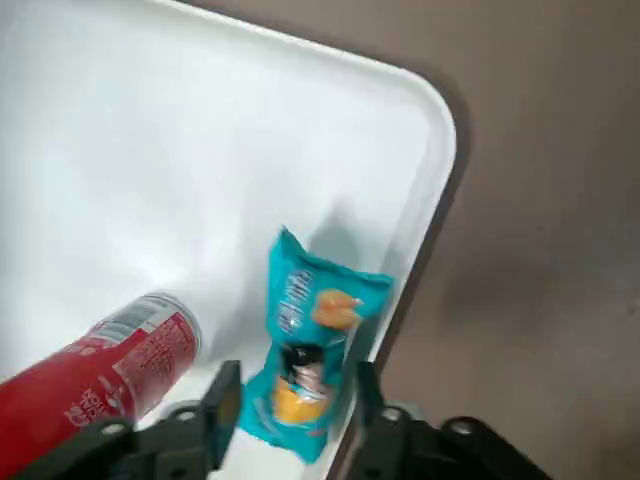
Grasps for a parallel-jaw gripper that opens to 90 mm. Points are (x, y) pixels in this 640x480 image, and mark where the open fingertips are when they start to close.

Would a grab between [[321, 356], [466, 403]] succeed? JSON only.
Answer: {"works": false, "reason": "finger_hits_object"}

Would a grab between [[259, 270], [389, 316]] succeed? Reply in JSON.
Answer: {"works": true}

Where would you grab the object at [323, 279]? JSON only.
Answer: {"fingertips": [[254, 320], [370, 365]]}

